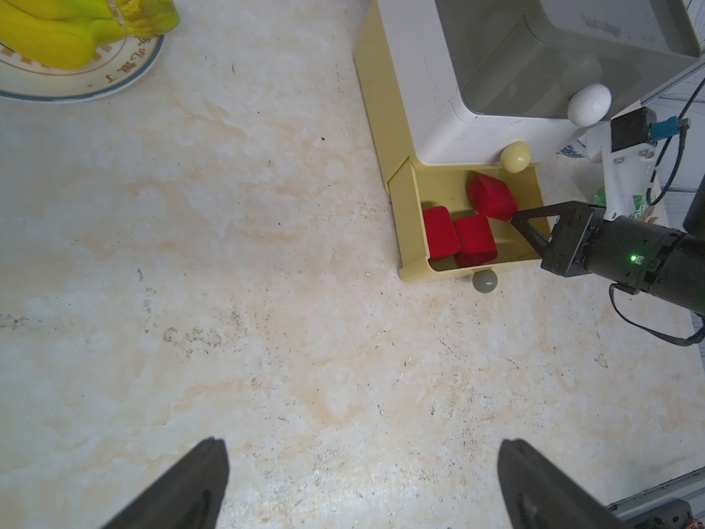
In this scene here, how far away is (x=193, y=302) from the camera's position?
270mm

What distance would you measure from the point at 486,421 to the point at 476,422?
0.01 meters

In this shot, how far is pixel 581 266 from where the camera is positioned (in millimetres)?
296

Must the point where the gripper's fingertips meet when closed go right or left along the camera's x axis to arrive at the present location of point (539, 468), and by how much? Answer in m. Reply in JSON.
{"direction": "right", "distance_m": 0.049}

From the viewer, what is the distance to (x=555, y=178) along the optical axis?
1.628 ft

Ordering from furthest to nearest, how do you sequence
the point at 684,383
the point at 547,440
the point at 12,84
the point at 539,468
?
the point at 684,383 > the point at 547,440 > the point at 12,84 > the point at 539,468

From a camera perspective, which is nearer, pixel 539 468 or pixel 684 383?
pixel 539 468

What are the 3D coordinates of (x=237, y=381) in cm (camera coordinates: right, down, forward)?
(-10.6, 10.2, 26.8)

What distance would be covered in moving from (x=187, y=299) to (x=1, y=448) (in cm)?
15.1

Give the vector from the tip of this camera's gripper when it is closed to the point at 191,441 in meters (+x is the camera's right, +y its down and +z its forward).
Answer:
(-0.138, 0.087, 0.153)

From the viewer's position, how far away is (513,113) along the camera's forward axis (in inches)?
9.98

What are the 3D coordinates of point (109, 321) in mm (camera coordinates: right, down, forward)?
(-203, 45, 244)

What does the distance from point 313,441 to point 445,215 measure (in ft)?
0.88

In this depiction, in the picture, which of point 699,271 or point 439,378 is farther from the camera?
point 439,378

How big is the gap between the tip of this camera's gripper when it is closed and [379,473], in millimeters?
250

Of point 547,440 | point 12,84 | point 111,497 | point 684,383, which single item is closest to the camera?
point 111,497

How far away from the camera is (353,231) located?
345 millimetres

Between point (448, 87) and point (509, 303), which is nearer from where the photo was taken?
point (448, 87)

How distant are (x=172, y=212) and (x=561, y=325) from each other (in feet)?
1.70

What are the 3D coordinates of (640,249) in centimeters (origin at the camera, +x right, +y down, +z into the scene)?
(24.9, -1.2, 25.6)

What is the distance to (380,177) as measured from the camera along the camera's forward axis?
0.37m

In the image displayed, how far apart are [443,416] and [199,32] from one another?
48.1cm

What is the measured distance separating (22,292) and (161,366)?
0.374 feet

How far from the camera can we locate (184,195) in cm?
28.8

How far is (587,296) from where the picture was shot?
0.47m

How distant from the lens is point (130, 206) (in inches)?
10.60

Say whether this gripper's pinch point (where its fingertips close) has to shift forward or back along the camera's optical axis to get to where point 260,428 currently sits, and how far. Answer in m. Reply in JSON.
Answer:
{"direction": "forward", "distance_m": 0.173}
